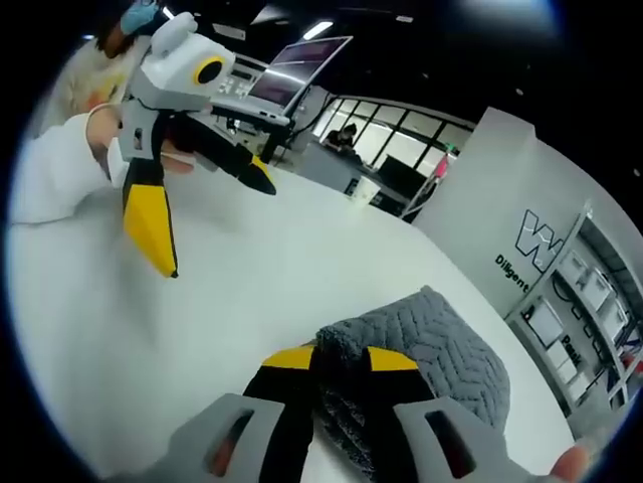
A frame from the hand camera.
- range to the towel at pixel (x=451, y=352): 5.0 inches.
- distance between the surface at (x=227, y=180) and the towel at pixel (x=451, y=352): 15.4 inches.
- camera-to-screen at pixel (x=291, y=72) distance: 13.9 inches.
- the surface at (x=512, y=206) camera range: 67.6 inches.
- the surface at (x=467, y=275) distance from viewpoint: 82.8 inches.
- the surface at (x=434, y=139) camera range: 122.9 inches.
